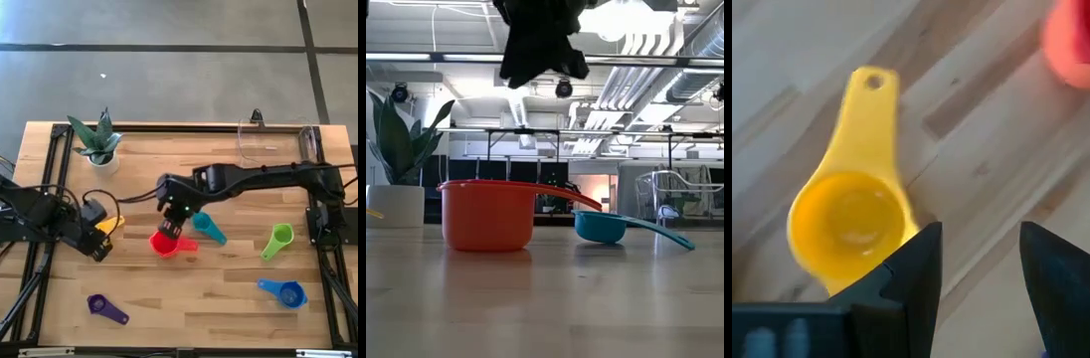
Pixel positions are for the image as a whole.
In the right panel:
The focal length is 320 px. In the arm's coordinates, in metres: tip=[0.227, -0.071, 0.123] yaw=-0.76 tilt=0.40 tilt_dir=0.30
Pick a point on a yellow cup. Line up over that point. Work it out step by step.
Yellow cup: pixel (850, 219)
Spot straight below the gripper: (932, 206)
Error right in the image ~ -0.059 m
Error up in the image ~ -0.006 m
Image right, in the arm's axes = (cos(yaw), sin(yaw)) = (cos(-0.76), sin(-0.76)) = (0.725, -0.689)
Image up, in the arm's axes = (-sin(yaw), cos(yaw)) = (0.689, 0.725)
Move = error right * image right + error up * image up = -0.059 * (0.725, -0.689) + (-0.006) * (0.689, 0.725) = (-0.047, 0.036) m
New position = tip + move = (0.227, -0.071) + (-0.047, 0.036) = (0.180, -0.035) m
Length of the move = sqrt((-0.047)**2 + 0.036**2) = 0.059 m
Lined up before moving (within 0.02 m)? 0.059 >= 0.02, so no
